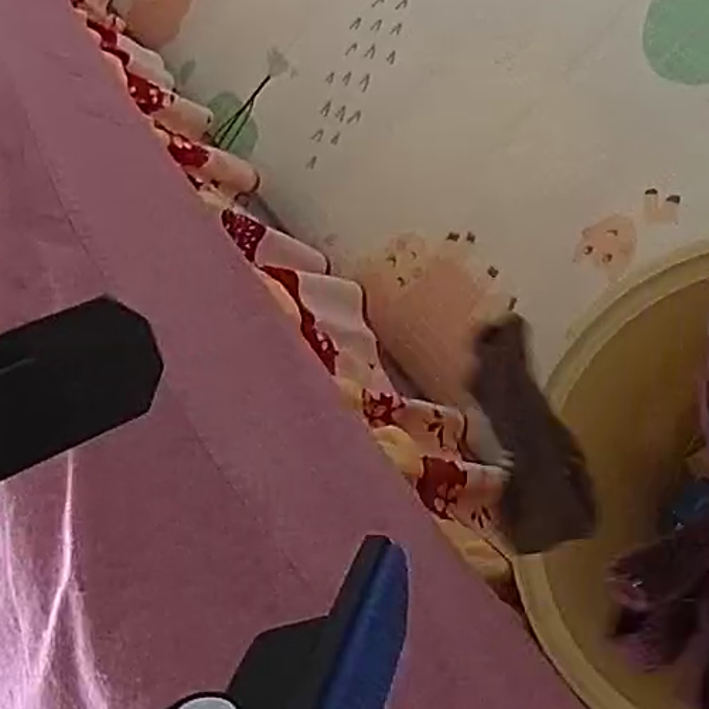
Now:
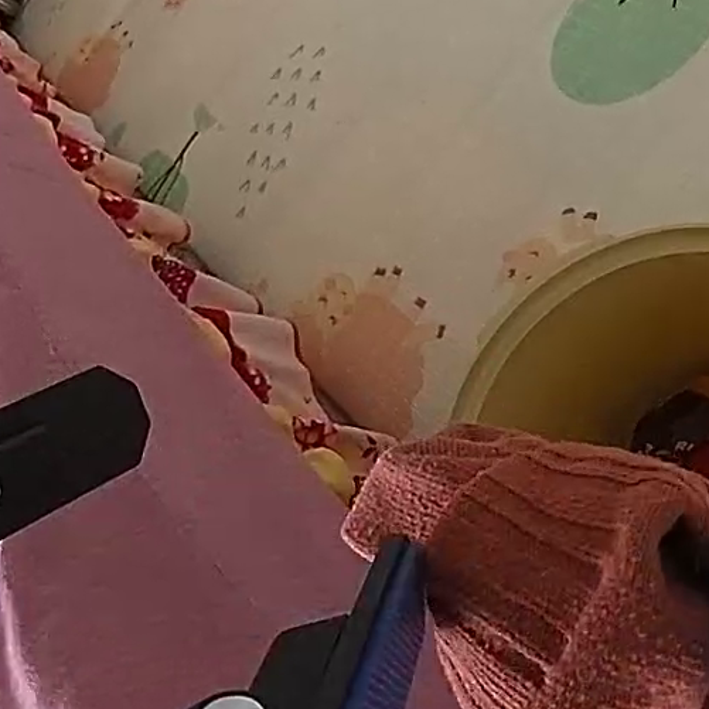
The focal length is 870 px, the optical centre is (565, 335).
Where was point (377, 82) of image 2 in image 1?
[460, 41]
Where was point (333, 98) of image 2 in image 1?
[413, 53]
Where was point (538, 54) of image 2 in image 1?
[629, 26]
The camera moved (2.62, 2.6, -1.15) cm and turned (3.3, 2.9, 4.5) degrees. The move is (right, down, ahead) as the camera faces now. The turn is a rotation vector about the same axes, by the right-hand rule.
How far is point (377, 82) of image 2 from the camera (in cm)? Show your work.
Match in image 1: (460, 41)
Lens distortion: too large to triangulate
Depth by eye: about 93.5 cm
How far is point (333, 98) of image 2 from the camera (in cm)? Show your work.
Match in image 1: (413, 53)
Lens distortion: too large to triangulate
Depth by eye: about 95.0 cm
